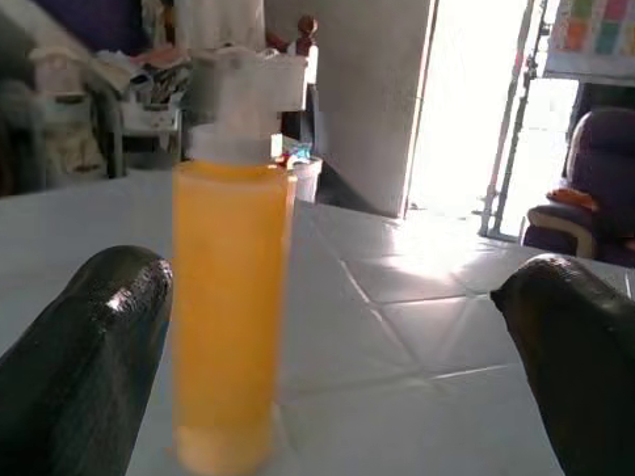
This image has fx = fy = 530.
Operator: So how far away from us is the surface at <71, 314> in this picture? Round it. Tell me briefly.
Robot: About 0.07 m from the camera.
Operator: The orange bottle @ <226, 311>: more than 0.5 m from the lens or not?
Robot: nope
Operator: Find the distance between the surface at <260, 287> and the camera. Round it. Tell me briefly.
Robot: That's 0.23 m.
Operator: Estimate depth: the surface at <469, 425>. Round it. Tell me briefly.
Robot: 0.31 m, roughly.
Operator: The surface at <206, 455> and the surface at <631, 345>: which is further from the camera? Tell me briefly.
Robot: That's the surface at <206, 455>.
